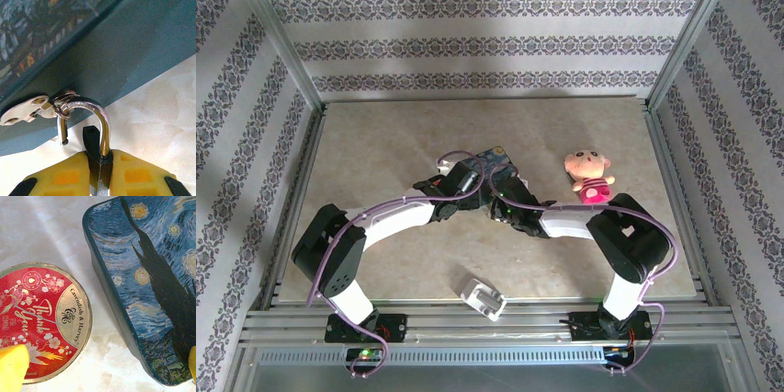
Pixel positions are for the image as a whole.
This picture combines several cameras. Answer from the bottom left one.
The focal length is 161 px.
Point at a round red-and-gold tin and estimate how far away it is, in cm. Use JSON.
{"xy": [32, 318], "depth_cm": 13.1}
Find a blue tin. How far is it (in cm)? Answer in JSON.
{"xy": [170, 277], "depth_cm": 10.4}
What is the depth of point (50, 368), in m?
0.123
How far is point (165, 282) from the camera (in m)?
0.104
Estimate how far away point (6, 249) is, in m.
0.182
